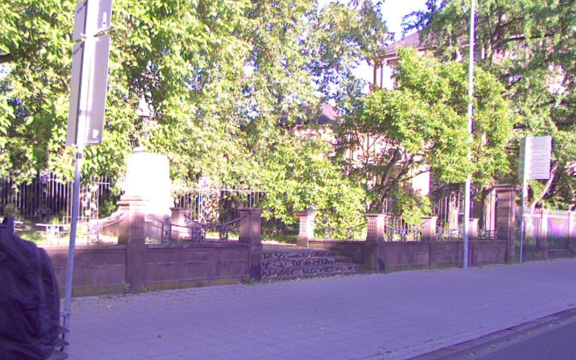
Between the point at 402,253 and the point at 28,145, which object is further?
the point at 402,253

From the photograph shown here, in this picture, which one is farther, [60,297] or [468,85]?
[468,85]

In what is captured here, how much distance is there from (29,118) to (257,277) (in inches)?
221

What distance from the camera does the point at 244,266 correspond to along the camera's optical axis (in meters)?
11.2

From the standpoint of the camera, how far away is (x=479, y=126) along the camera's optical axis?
66.6ft

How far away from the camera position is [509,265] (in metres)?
19.6

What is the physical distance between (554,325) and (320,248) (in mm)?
6793

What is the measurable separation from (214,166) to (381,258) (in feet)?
57.3

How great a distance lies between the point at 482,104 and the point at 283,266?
34.0 feet

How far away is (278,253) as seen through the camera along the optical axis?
1373 cm

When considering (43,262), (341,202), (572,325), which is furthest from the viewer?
(341,202)

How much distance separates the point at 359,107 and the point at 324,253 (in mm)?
6565

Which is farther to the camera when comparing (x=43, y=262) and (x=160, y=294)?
(x=160, y=294)

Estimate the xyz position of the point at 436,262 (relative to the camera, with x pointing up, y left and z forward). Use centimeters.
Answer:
(-236, -425, 1750)

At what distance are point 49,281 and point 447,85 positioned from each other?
14.5 meters

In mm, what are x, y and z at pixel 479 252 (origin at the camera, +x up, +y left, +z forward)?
(-2331, -6136, 19835)

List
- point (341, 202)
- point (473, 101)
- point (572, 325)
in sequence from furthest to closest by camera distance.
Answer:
point (473, 101) → point (341, 202) → point (572, 325)

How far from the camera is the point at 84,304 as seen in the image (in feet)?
24.7

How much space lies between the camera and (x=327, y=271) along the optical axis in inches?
533

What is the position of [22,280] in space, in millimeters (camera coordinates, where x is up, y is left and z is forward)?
(-1374, 3788, 7503)

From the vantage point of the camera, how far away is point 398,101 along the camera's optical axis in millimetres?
18601

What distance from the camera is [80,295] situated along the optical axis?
8.18 meters

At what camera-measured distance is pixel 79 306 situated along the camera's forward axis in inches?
287
